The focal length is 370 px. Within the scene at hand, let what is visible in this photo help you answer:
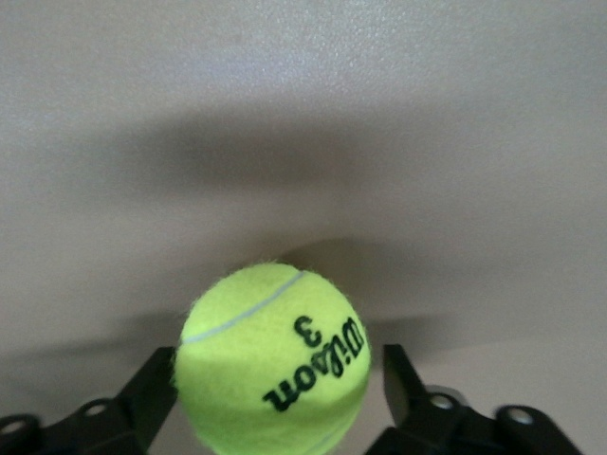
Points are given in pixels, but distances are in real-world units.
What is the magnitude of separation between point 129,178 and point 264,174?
0.171ft

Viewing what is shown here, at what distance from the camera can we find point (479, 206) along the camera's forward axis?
143 millimetres

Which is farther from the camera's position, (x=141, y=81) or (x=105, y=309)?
(x=105, y=309)

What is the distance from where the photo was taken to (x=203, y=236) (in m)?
0.15

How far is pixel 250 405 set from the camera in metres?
0.11

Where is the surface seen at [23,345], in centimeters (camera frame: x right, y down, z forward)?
(-13.0, 5.4, 16.7)

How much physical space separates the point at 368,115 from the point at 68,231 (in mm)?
128

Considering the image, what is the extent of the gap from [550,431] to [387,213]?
0.08 metres

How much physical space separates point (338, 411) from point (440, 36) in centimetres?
13.0

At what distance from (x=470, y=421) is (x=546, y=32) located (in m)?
0.13

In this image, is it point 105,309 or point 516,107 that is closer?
point 516,107

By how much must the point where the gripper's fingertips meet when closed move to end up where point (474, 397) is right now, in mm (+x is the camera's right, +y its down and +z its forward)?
(92, 21, 11)

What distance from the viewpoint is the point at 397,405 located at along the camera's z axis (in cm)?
13.2

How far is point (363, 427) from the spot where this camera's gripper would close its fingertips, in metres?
0.06

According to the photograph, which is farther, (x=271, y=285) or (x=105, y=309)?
(x=105, y=309)

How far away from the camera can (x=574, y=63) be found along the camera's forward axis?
0.413 ft

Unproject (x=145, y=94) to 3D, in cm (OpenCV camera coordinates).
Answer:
(-5.8, -4.8, 13.1)

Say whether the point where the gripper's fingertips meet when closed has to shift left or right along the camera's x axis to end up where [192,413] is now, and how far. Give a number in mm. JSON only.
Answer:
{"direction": "left", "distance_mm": 26}

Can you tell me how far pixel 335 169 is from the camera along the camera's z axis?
140 millimetres

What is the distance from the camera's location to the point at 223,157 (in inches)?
5.45

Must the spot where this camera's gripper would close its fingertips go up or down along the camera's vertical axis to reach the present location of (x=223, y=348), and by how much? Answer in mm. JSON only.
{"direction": "up", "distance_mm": 22}

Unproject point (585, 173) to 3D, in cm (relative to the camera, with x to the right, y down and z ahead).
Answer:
(10.7, -2.1, 13.8)

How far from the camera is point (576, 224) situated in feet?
0.48

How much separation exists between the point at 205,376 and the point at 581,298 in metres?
0.16

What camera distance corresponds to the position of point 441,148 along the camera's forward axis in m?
0.14
